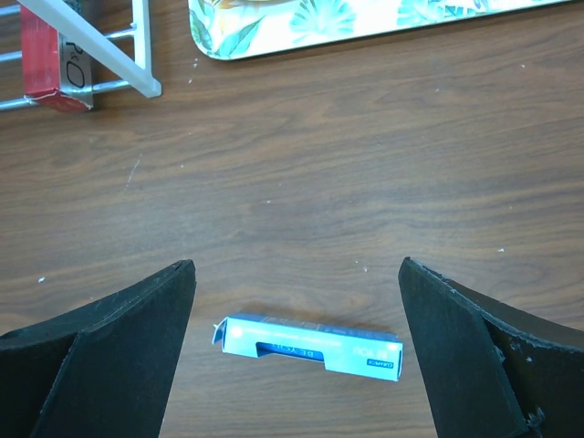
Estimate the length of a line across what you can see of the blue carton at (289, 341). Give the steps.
Physical size ≈ 16.9 cm
Edges: (216, 330), (402, 359)
Size in the image = √((402 - 216)² + (359 - 330)²) = 188 px
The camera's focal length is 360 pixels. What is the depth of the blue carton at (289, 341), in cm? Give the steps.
Distance = focal length · physical size / size in the image = 360 · 16.9 / 188 = 32.4 cm
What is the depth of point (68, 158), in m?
0.414
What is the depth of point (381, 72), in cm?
37.2
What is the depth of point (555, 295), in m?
0.328
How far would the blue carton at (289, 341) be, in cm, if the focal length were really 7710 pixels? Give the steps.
Distance = focal length · physical size / size in the image = 7710 · 16.9 / 188 = 693.1 cm
